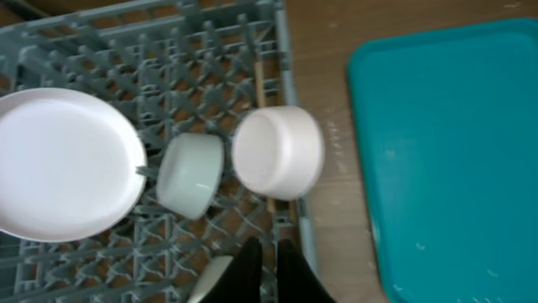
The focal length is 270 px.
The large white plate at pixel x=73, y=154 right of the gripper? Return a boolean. False
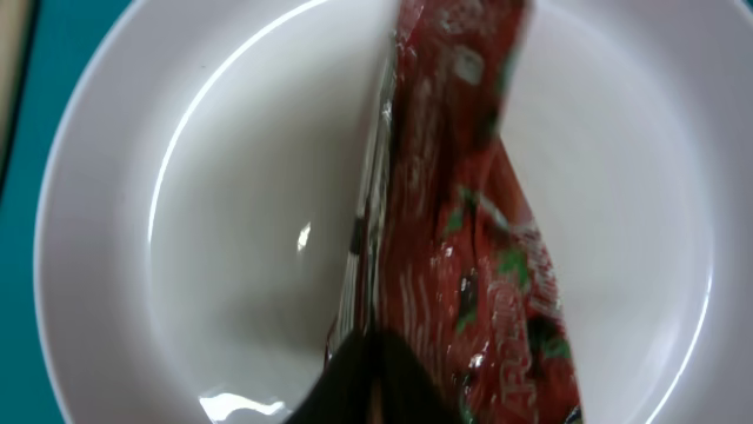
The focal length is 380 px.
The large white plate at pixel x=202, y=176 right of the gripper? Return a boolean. False
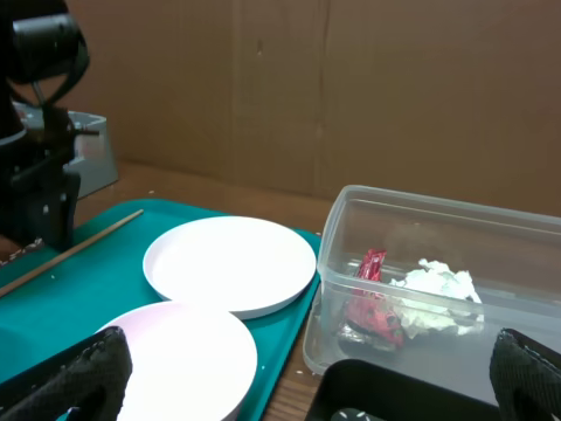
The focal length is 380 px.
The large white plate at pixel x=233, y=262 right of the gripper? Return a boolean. False
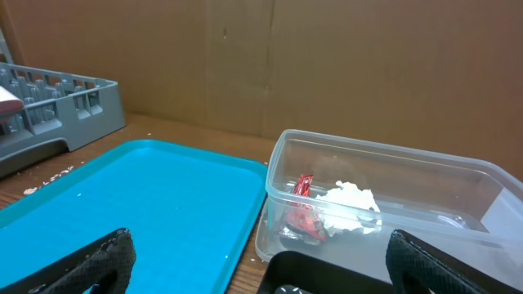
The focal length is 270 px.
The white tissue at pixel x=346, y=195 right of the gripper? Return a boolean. True
